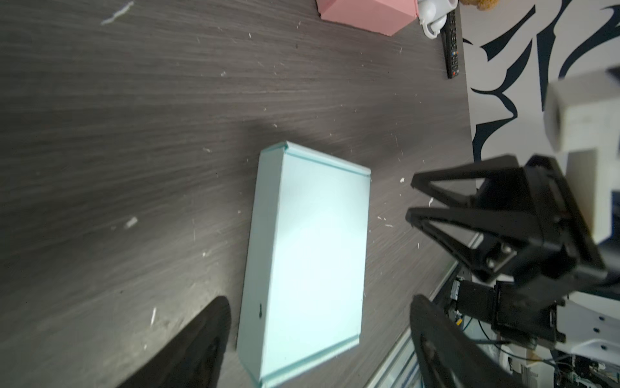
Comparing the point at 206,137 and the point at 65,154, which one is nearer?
the point at 65,154

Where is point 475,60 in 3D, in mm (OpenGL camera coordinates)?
(434, 321, -590)

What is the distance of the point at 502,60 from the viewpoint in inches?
21.71

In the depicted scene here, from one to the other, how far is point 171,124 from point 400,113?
0.307m

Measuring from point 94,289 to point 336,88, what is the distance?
0.249 metres

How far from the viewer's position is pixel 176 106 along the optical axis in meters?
0.146

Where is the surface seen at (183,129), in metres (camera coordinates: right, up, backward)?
(-0.091, 0.036, -0.148)

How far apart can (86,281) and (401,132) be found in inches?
14.22

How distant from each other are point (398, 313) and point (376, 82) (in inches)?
12.23

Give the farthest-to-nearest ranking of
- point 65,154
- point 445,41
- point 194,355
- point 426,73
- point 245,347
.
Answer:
point 445,41 → point 426,73 → point 245,347 → point 65,154 → point 194,355

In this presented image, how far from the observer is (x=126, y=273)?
128mm

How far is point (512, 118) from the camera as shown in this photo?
0.560 metres

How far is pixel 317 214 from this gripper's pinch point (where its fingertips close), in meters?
0.077

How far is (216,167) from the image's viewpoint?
0.530ft

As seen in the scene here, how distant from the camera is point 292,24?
0.209m

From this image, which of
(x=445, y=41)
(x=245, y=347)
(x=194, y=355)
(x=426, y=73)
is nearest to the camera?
(x=194, y=355)

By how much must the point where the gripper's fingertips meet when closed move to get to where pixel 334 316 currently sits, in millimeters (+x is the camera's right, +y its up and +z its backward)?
(15, -48, -79)

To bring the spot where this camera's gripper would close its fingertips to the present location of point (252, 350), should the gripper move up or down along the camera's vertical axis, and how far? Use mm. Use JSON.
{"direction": "down", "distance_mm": 54}

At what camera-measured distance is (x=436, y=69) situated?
432 mm

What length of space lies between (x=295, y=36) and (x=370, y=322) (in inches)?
12.58

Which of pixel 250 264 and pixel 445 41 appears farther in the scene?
pixel 445 41

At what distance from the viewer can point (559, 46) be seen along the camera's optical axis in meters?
0.479

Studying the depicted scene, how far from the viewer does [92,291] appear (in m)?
0.119

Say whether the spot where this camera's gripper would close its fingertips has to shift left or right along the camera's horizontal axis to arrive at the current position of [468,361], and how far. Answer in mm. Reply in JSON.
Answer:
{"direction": "right", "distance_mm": 43}

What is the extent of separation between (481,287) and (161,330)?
19.44 inches

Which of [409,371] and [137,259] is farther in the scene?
[409,371]

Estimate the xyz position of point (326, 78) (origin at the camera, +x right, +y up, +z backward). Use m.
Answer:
(0.012, 0.111, -0.237)
